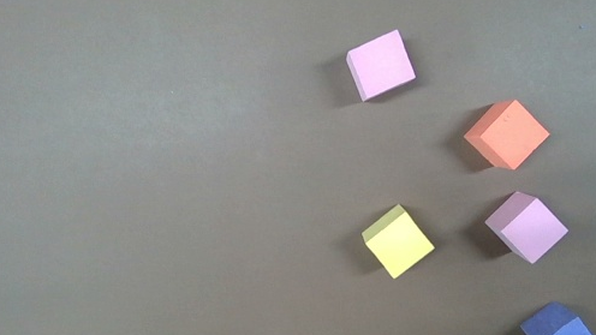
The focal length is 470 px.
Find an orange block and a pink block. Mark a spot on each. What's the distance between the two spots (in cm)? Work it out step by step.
Orange block: pixel (506, 136), depth: about 55.0 cm
Pink block: pixel (380, 66), depth: about 54.2 cm
Gap in the image plane: about 17.1 cm
Depth gap = 55.0 - 54.2 = 0.8 cm
Total distance = sqrt(gap in the image plane^2 + depth gap^2) = sqrt(17.1^2 + 0.8^2) = 17.1 cm
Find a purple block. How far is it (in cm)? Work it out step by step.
Pixel: (524, 223)
Opposite edges: (503, 202), (550, 249)
Size in the image = sqrt((550 - 503)^2 + (249 - 202)^2) = 66 px
Actual size: about 8.3 cm
Distance from the camera = focal length * actual size / size in the image = 470 * 8.3 / 66 = 59.1 cm
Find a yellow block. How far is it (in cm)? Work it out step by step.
Pixel: (399, 244)
Opposite edges: (377, 257), (417, 225)
Size in the image = sqrt((417 - 377)^2 + (257 - 225)^2) = 51 px
Actual size: about 6.2 cm
Distance from the camera = focal length * actual size / size in the image = 470 * 6.2 / 51 = 57.1 cm
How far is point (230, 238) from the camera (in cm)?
63.8
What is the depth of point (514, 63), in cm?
59.8
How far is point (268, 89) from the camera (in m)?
0.605
